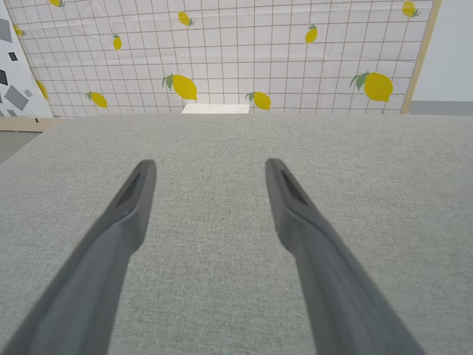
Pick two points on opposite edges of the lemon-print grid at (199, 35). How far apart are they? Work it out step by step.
Physical span ≈ 124.1 cm
Opposite edges: (23, 36), (422, 34)
Apparent span = √((422 − 23)² + (36 − 34)²) = 399 px
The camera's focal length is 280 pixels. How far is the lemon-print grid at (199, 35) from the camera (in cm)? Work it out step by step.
Distance = focal length × physical span ÷ apparent span = 280 × 124.1 ÷ 399 = 87.1 cm
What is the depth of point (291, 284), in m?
0.185
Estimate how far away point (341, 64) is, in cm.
80.3
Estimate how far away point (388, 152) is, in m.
0.291
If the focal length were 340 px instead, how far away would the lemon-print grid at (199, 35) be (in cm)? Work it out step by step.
Distance = focal length × physical span ÷ apparent span = 340 × 124.1 ÷ 399 = 105.7 cm
